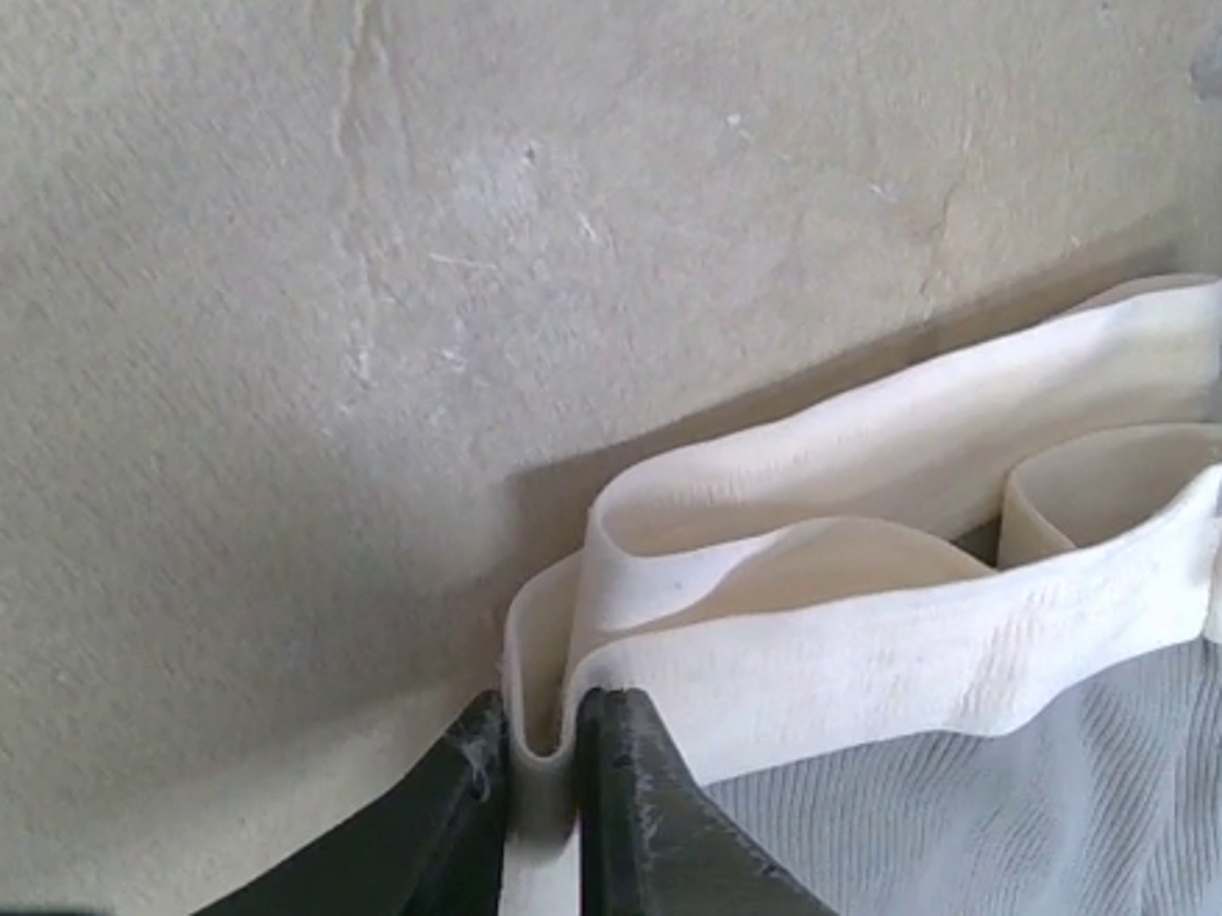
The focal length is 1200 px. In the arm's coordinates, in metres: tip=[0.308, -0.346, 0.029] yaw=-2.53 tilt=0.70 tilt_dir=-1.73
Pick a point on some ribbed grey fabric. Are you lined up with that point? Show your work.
Ribbed grey fabric: pixel (1028, 845)
Going straight down, the gripper lands at: (570, 717)
Gap right in the image ≈ 0.107 m
Gap up in the image ≈ -0.065 m
Image right, in the arm's axes = (cos(yaw), sin(yaw)) = (cos(-2.53), sin(-2.53)) = (-0.819, -0.574)
Image up, in the arm's axes = (-sin(yaw), cos(yaw)) = (0.574, -0.819)
Move = gap right · image right + gap up · image up = 0.107 · (-0.819, -0.574) + (-0.065) · (0.574, -0.819) = (-0.125, -0.008) m
Goal = tip + move = (0.308, -0.346) + (-0.125, -0.008) = (0.183, -0.354) m
Length of the move = √((-0.125)² + (-0.008)²) = 0.125 m
Lined up (within 0.02 m)? 0.125 ≥ 0.02, so no
